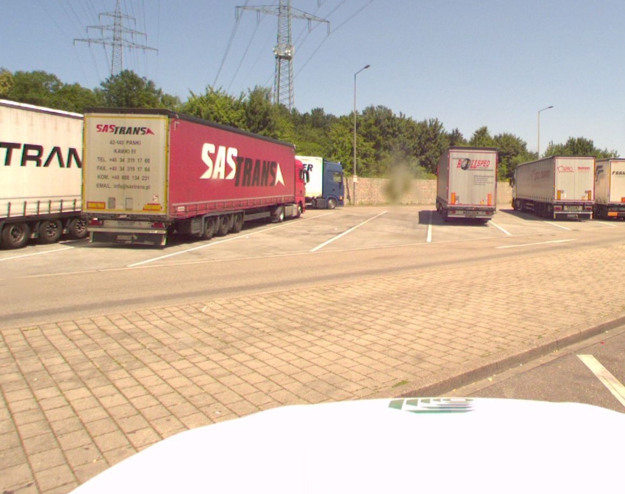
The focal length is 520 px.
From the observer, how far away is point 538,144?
63.0 metres

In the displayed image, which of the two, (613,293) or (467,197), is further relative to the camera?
(467,197)

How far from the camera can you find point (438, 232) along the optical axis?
878 inches

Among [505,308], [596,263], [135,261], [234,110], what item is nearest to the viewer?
[505,308]

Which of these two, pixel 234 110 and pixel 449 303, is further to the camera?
pixel 234 110

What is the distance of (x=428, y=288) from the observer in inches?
317

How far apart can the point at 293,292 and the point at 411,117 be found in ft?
174

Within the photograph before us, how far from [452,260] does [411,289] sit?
4.63m

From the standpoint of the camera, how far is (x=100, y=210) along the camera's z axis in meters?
16.8

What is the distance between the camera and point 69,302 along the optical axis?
8701 mm

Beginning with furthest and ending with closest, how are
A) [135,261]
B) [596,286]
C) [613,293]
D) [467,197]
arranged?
[467,197], [135,261], [596,286], [613,293]

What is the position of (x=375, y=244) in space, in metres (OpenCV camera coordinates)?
(2.26, -0.09, 17.93)

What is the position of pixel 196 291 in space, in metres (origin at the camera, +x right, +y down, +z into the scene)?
(-1.76, 0.69, 9.19)

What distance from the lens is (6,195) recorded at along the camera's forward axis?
53.3 ft

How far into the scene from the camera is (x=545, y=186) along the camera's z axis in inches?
1244

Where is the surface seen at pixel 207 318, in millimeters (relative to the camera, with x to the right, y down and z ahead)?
(-1137, 806, 6648)

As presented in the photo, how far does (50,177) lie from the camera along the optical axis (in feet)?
58.3

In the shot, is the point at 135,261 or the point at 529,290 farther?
the point at 135,261

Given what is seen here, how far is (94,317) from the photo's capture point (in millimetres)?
6772

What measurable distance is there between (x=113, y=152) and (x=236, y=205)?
5.69 meters

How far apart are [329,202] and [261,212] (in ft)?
56.3

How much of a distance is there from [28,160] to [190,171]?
418 centimetres

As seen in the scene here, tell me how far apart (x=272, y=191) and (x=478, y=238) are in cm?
1022
